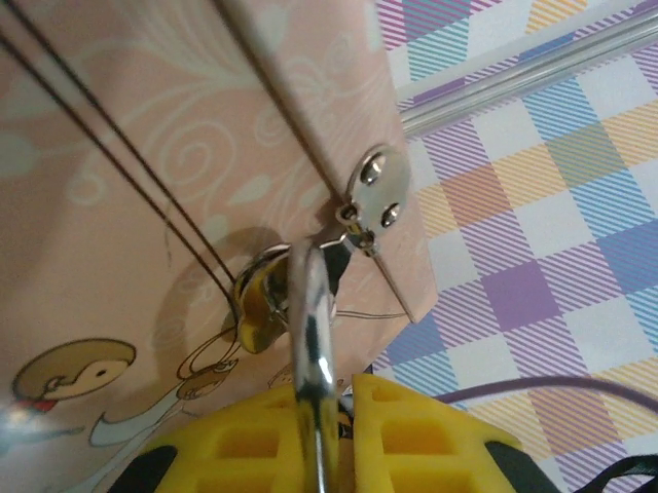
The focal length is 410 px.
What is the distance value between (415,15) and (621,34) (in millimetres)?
380

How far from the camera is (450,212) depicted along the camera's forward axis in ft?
2.195

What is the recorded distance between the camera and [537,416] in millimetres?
565

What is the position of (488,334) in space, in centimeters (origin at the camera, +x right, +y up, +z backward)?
(25.1, -13.1, -60.8)

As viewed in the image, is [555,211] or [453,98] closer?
[555,211]

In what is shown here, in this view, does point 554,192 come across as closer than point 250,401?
No

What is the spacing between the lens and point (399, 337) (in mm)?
641

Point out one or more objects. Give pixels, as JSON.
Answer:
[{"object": "pink box", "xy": [154, 205]}]

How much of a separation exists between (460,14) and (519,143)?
23.9cm

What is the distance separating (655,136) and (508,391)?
451mm

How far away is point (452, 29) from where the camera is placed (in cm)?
55.3

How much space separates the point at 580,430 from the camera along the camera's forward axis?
54.8 centimetres

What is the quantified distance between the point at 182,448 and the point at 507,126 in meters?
0.736

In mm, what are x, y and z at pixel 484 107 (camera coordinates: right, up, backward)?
(277, 241, -688)

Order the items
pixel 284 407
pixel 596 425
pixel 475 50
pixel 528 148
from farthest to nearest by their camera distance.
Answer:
pixel 528 148 → pixel 475 50 → pixel 596 425 → pixel 284 407

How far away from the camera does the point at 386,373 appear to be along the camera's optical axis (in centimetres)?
63.2

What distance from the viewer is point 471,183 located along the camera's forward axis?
671mm

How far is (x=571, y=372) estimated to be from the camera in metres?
0.568
